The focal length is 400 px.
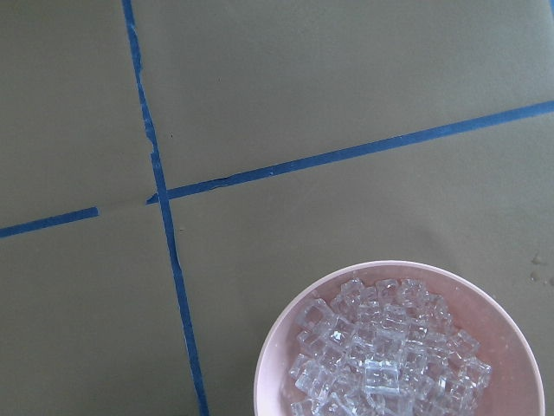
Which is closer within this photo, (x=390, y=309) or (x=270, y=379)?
(x=270, y=379)

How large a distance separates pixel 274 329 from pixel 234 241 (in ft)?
0.42

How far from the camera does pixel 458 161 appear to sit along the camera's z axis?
379mm

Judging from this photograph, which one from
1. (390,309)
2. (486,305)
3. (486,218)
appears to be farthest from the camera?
(486,218)

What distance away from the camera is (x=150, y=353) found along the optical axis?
1.348 ft

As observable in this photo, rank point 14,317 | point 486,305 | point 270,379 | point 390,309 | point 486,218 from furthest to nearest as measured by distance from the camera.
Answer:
point 14,317 → point 486,218 → point 390,309 → point 270,379 → point 486,305

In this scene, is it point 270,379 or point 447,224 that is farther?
point 447,224

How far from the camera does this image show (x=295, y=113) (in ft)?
1.30

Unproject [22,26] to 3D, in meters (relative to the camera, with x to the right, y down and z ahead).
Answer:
(-0.279, -0.196, 0.434)

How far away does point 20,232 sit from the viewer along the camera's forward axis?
42.9 cm

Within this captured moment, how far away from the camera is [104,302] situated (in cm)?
41.7

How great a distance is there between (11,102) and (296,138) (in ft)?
1.03

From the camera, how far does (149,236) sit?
41.3 cm

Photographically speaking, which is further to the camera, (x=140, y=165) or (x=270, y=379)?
(x=140, y=165)

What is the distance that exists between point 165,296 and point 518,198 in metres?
0.35

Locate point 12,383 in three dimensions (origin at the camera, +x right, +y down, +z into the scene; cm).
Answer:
(-28.5, 19.0, 42.8)

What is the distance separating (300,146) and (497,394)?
27.2 centimetres

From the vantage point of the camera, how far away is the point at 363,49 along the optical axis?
39.0 cm

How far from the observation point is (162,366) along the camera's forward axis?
0.41 m

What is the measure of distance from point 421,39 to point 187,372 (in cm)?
40.1

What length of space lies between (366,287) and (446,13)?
0.27 meters

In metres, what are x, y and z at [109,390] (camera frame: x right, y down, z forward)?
(-0.175, 0.191, 0.415)

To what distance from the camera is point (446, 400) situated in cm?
33.3
